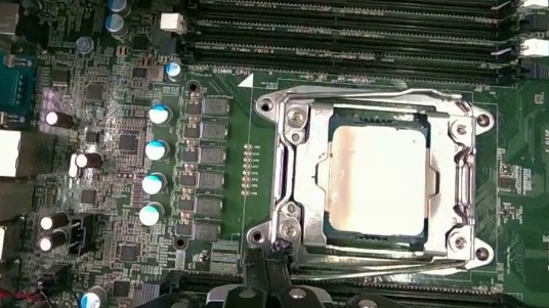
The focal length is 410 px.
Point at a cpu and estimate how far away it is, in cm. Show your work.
Position in the image: (376, 179)
Opposite edges: (370, 234), (374, 126)
Apparent size = √((374 - 370)² + (234 - 126)²) = 108 px
True size ≈ 4.4 cm
Depth = focal length × true size / apparent size = 410 × 4.4 / 108 = 16.7 cm
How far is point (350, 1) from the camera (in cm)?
18.0
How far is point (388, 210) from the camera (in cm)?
16.5
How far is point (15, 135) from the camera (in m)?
0.15
